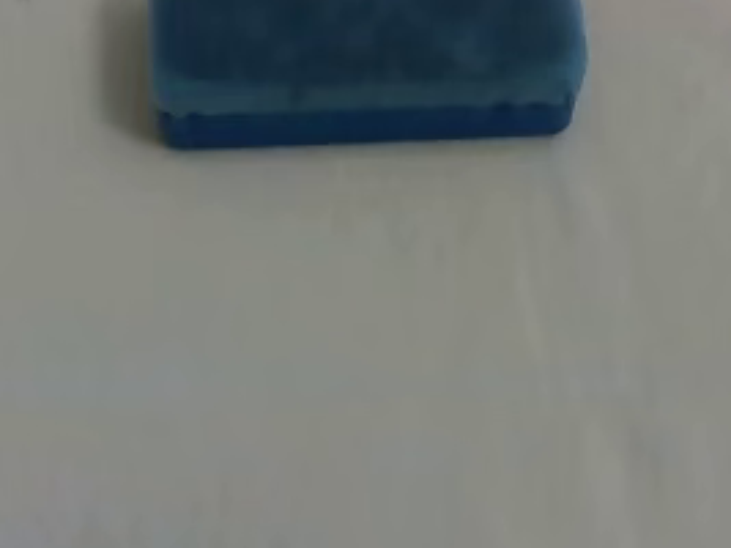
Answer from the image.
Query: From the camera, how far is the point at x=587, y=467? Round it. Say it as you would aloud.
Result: forty centimetres
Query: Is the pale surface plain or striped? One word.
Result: Plain
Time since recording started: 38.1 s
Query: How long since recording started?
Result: It has been 38.1 s since recording started.
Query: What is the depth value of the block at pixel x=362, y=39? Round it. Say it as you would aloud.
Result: forty-three centimetres
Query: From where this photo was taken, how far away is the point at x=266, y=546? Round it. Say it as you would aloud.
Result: thirty-eight centimetres
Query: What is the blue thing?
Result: A rectangular block
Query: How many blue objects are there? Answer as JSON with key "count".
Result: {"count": 1}
